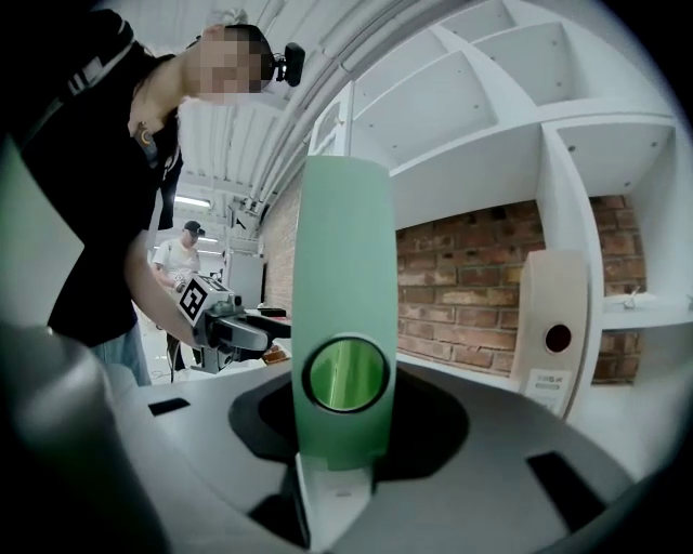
Distance of the point at (x=229, y=300) from the lens in cm? No need to be exact.
Answer: Close to 25 centimetres.
Distance of the point at (x=323, y=236) from the lens in cm? No need to be exact.
Answer: Close to 8 centimetres.
Distance of the point at (x=444, y=219) from the lens in cm? No need to be exact.
Answer: Close to 49 centimetres.
Distance of the point at (x=349, y=255) from the lens in cm? No need to be exact.
Answer: Close to 8 centimetres.
Distance of the point at (x=364, y=358) from the lens in cm? No need to be exact.
Answer: Close to 7 centimetres.
